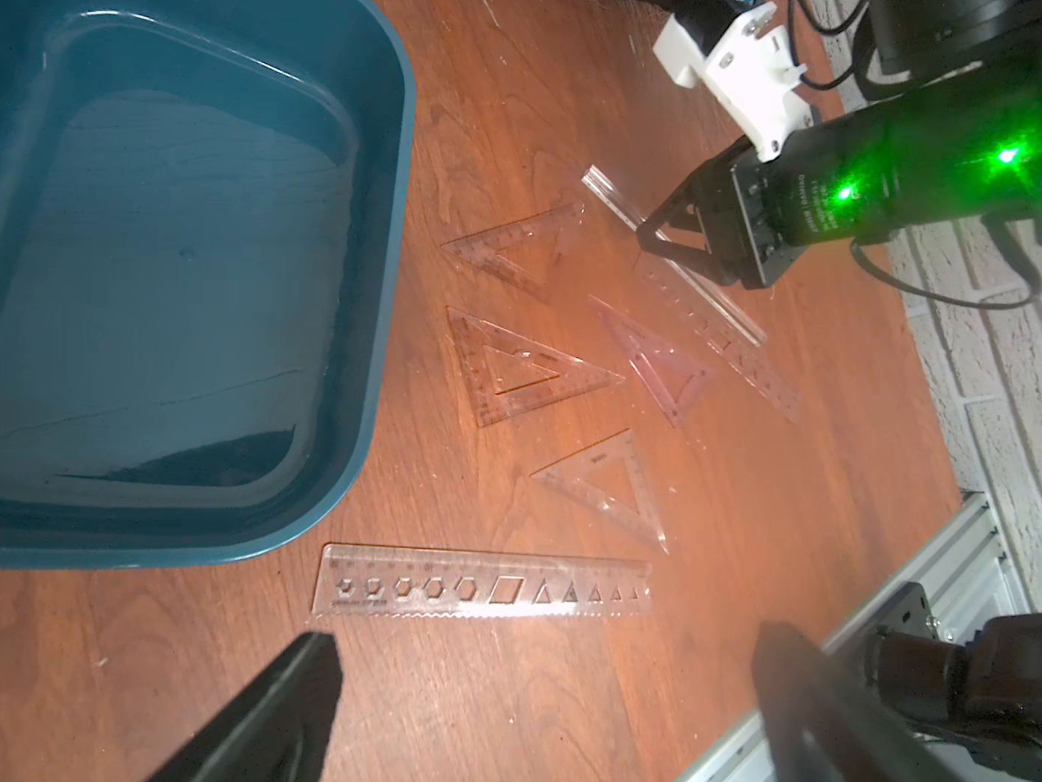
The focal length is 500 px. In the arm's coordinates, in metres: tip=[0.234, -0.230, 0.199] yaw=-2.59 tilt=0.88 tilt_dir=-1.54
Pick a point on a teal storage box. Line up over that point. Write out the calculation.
Teal storage box: at (393, 211)
Where the gripper would land: (362, 551)
Offset right in the image ≈ -0.012 m, ignoring height (the point only appears right of the landing spot because of the viewpoint)
Offset up in the image ≈ 0.141 m
Image right, in the arm's axes = (cos(yaw), sin(yaw)) = (cos(-2.59), sin(-2.59)) = (-0.852, -0.524)
Image up, in the arm's axes = (-sin(yaw), cos(yaw)) = (0.524, -0.852)
Move = offset right × image right + offset up × image up = -0.012 × (-0.852, -0.524) + 0.141 × (0.524, -0.852) = (0.084, -0.114) m
Target = tip + move = (0.234, -0.230) + (0.084, -0.114) = (0.318, -0.344) m
Distance to move = √(0.084² + (-0.114)²) = 0.142 m
Already lined up (within 0.02 m)? 0.142 ≥ 0.02, so no
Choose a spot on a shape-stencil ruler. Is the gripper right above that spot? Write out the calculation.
Shape-stencil ruler: at (482, 583)
Where the gripper would land: (362, 551)
Offset right in the image ≈ 0.066 m
Offset up in the image ≈ -0.020 m
Image right, in the arm's axes = (cos(yaw), sin(yaw)) = (cos(-2.59), sin(-2.59)) = (-0.852, -0.524)
Image up, in the arm's axes = (-sin(yaw), cos(yaw)) = (0.524, -0.852)
Move = offset right × image right + offset up × image up = 0.066 × (-0.852, -0.524) + (-0.020) × (0.524, -0.852) = (-0.067, -0.018) m
Target = tip + move = (0.234, -0.230) + (-0.067, -0.018) = (0.167, -0.248) m
Distance to move = √((-0.067)² + (-0.018)²) = 0.069 m
Lined up (within 0.02 m)? 0.069 ≥ 0.02, so no
